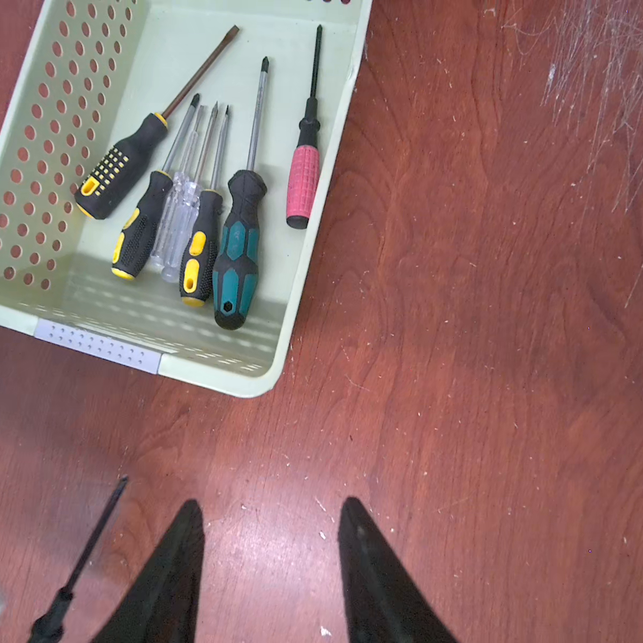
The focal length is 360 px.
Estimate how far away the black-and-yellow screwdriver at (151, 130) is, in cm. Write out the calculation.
Physical size ≈ 19.0 cm
Opposite edges: (84, 213), (237, 26)
Size in the image = √((237 - 84)² + (213 - 26)²) = 242 px
Distance = focal length · physical size / size in the image = 360 · 19.0 / 242 = 28.3 cm
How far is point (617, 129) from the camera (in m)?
0.256
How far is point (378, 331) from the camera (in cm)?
26.0
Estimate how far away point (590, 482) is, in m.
0.230
